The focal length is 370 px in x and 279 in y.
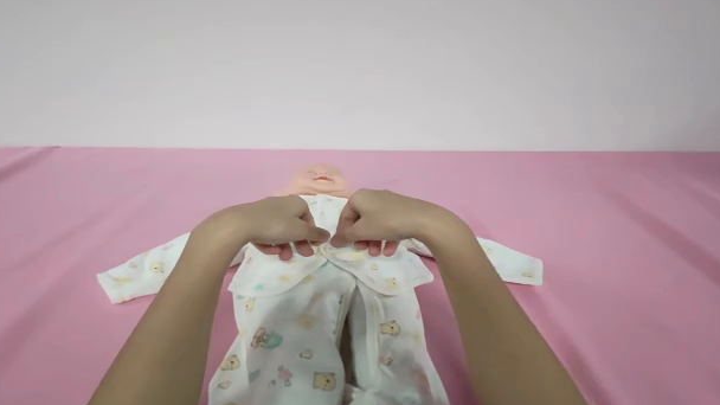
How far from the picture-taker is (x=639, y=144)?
34.50 inches

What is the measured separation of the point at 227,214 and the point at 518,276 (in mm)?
363

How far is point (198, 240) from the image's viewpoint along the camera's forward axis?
0.819 ft

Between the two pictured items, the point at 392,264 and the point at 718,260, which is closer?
the point at 392,264

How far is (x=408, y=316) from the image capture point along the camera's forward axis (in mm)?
338

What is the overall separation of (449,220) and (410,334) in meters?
0.142

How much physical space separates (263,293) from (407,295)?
0.138m

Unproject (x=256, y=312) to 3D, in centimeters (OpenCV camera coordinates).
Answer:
(-9.1, 12.5, 31.9)

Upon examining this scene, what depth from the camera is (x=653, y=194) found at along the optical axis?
2.666 ft

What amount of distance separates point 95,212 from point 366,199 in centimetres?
49.2

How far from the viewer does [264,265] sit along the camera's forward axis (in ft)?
1.169

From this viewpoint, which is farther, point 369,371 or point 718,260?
point 718,260

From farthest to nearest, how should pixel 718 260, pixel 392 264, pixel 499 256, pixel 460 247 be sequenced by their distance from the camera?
pixel 718 260, pixel 499 256, pixel 392 264, pixel 460 247

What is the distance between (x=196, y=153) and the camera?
773 millimetres

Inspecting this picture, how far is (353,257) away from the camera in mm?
366

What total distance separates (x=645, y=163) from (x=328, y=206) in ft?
3.106

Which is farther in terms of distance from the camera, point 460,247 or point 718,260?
point 718,260

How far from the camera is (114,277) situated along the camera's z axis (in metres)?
0.390

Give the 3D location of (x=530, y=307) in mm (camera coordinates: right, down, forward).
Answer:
(186, 152, 427)

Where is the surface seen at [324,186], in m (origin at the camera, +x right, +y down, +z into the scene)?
(-0.050, -0.028, 0.490)

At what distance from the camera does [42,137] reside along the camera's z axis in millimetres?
740

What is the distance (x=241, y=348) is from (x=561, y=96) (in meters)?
0.830

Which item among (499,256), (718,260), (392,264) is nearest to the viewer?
(392,264)
